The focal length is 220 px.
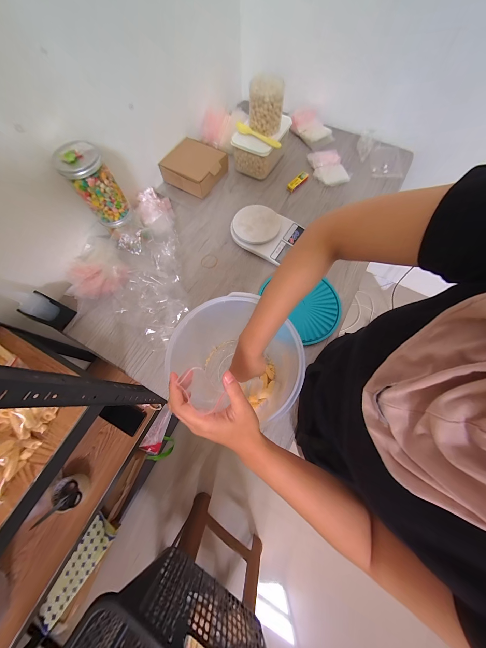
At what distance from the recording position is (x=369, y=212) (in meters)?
0.212

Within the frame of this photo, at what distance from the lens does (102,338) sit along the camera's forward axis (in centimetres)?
55.0

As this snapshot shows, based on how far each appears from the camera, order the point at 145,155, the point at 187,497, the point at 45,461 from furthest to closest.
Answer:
the point at 187,497
the point at 145,155
the point at 45,461

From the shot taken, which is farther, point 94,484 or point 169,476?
point 169,476

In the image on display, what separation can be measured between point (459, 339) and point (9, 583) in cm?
120.3

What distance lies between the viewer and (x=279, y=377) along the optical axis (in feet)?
1.616

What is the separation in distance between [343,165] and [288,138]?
238 millimetres

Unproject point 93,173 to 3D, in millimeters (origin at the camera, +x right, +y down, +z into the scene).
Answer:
(-307, -309, 444)

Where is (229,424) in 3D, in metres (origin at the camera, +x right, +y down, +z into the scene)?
(-0.015, 0.112, 0.239)

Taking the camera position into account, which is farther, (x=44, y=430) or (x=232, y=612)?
(x=232, y=612)

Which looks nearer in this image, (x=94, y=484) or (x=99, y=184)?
(x=99, y=184)

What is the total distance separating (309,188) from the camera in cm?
70.9

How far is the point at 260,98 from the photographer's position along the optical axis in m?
0.584

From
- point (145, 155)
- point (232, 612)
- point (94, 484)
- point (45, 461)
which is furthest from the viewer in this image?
point (145, 155)

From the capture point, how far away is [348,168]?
2.361ft

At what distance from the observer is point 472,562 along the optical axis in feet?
0.473

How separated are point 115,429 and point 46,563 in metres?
0.381

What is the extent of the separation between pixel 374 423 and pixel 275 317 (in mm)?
163

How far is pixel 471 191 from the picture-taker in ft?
0.553

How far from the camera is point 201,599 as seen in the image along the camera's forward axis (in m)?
0.492

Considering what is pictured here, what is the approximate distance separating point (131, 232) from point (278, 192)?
0.480 m

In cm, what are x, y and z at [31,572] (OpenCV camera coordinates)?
(-60.7, 71.3, 62.0)

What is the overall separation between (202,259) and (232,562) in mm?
1509
